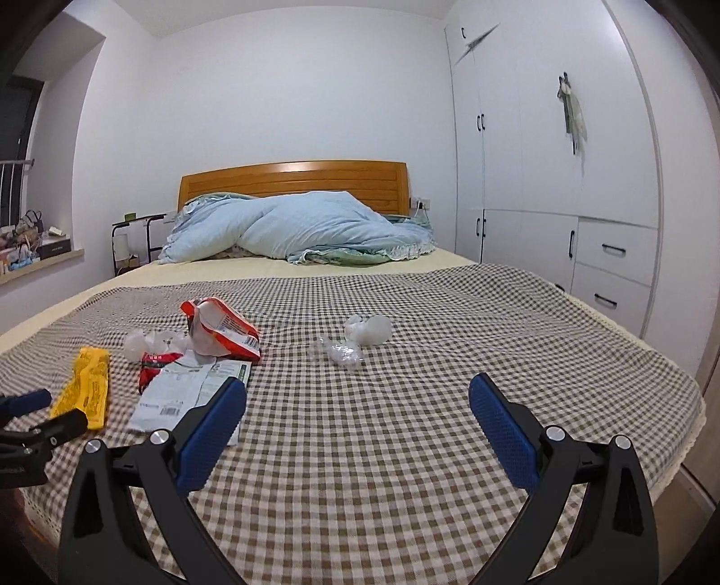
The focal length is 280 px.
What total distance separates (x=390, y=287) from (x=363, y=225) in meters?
0.507

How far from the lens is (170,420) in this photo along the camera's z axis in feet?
0.687

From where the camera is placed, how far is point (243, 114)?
5.511 feet

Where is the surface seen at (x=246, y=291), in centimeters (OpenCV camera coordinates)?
(-29.9, -1.8, 70.4)

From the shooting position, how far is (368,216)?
1.350 m

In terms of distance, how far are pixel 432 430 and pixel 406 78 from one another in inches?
97.73

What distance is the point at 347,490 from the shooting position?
17.8 centimetres

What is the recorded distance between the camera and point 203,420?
7.2 cm

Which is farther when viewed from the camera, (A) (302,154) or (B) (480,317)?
(A) (302,154)

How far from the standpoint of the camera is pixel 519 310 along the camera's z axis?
21.33 inches

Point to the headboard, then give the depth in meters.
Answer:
(292, 173), 1.814 meters

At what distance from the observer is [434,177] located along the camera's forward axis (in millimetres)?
1997

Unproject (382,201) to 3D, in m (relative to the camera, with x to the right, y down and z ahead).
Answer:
(0.178, -0.707, 1.933)

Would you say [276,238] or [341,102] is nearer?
[276,238]

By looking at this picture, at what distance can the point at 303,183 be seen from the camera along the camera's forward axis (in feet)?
6.029

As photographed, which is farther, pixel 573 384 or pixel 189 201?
pixel 189 201

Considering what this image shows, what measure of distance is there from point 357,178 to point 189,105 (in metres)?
1.608

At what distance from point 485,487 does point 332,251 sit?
995 mm
